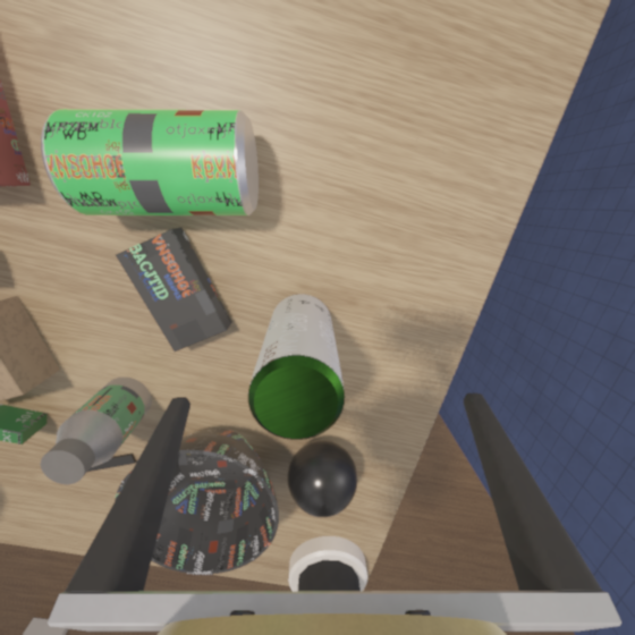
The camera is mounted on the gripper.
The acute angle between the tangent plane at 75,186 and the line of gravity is 63 deg.
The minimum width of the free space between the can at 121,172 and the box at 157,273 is 1.2 cm.
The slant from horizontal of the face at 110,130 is 30 deg.
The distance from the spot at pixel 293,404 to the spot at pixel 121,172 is 17.3 cm.
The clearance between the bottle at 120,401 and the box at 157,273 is 6.0 cm.
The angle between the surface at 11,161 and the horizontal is 90 deg.
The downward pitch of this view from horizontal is 71 deg.
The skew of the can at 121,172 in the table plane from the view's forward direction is 86 deg.
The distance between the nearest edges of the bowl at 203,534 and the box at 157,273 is 7.5 cm.
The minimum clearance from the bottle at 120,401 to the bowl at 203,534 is 1.8 cm.
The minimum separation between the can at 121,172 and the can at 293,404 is 7.3 cm.
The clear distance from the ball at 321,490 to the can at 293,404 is 8.6 cm.
